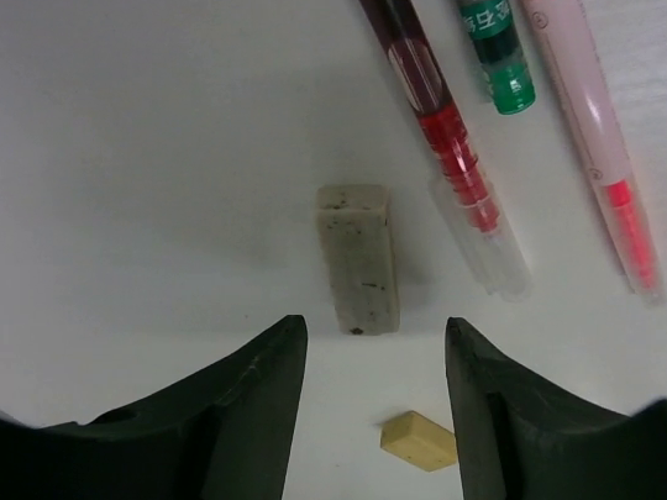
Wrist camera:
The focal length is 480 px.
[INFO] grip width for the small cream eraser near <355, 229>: 2 centimeters.
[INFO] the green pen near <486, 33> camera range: 10 centimeters.
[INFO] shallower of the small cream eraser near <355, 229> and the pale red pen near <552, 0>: The pale red pen.
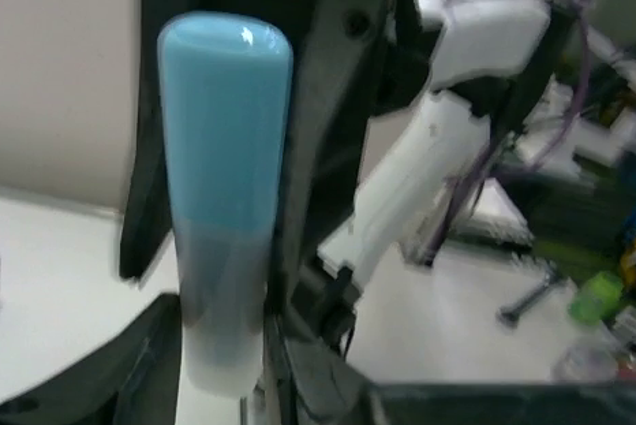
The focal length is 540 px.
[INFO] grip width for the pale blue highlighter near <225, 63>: 2 centimeters.
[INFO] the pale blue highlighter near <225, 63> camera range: 9 centimeters.
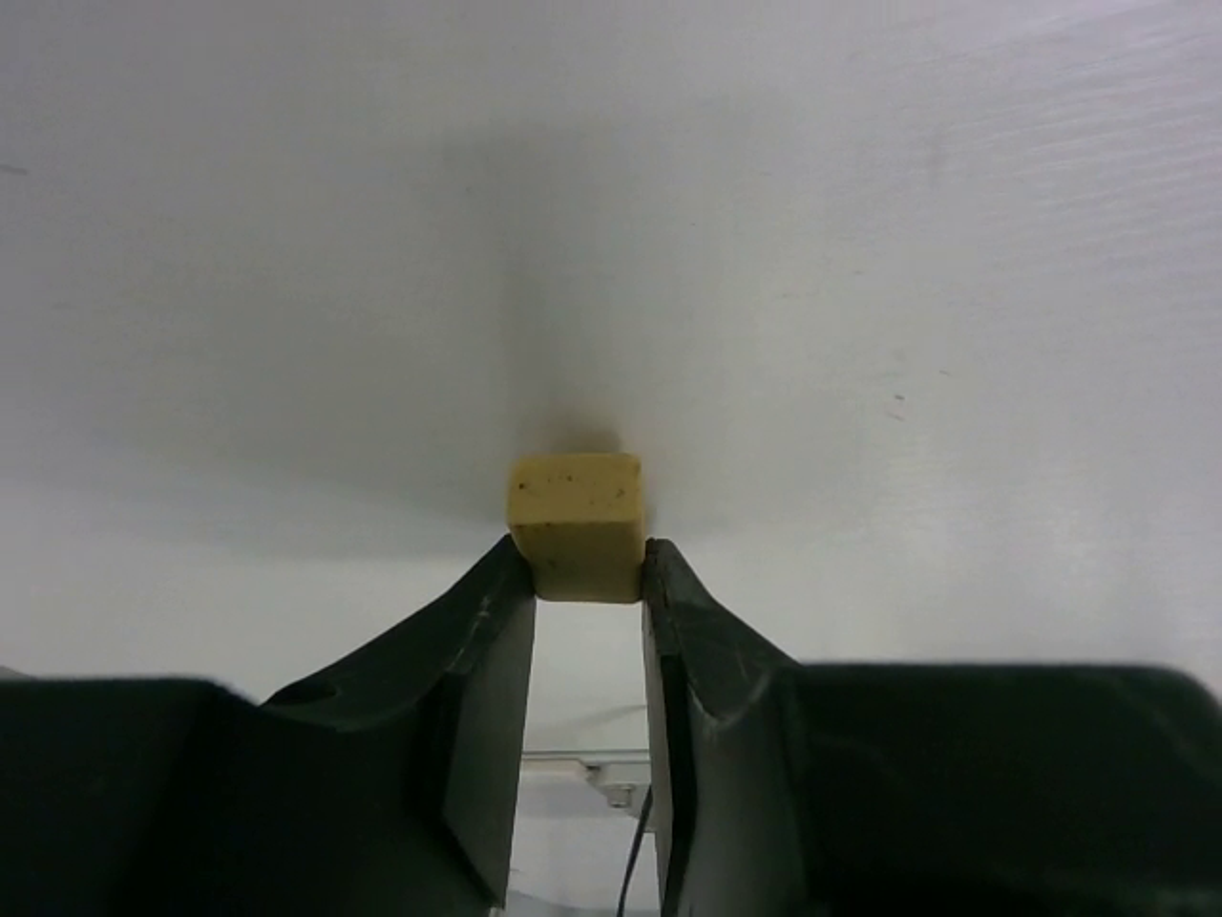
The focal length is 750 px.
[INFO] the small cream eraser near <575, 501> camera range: 12 centimeters.
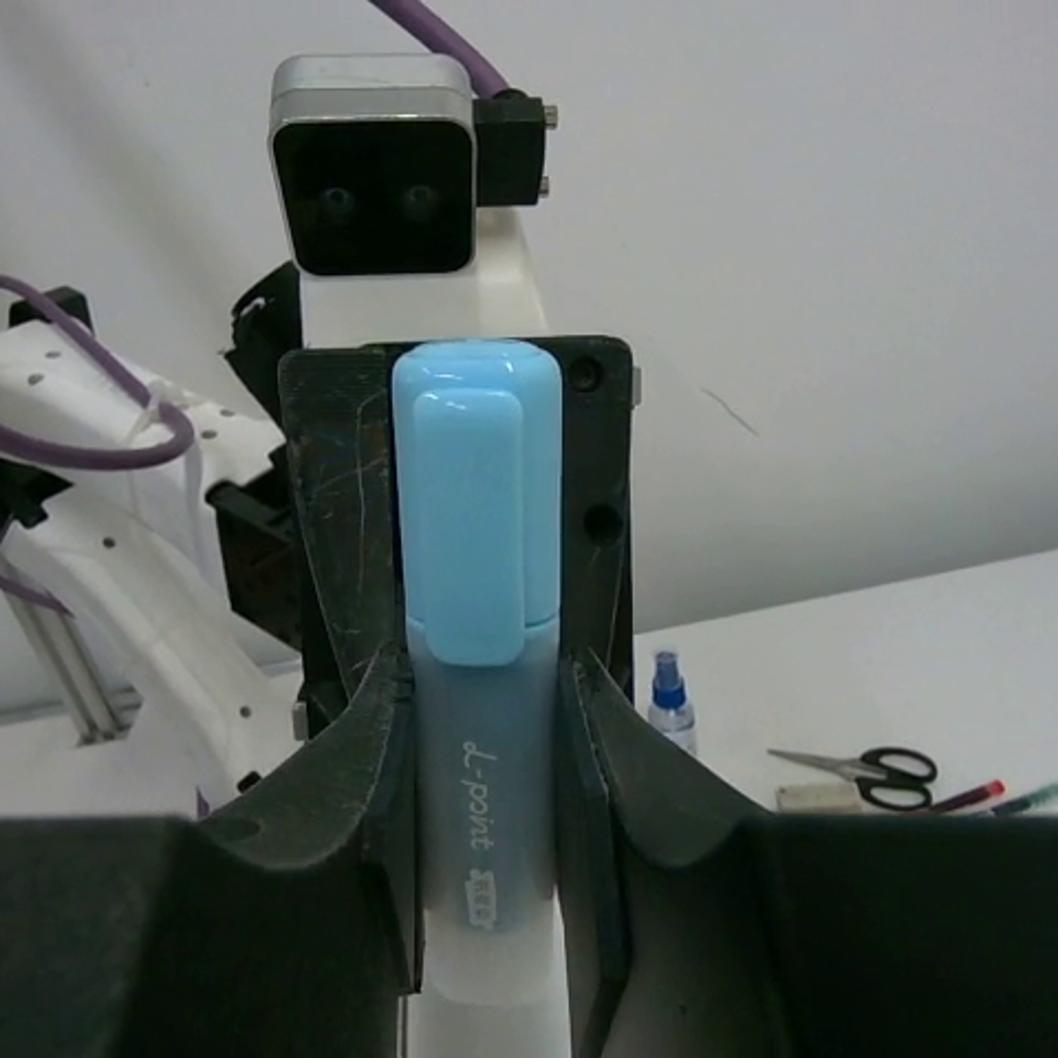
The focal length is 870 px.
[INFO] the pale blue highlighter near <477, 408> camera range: 11 centimeters.
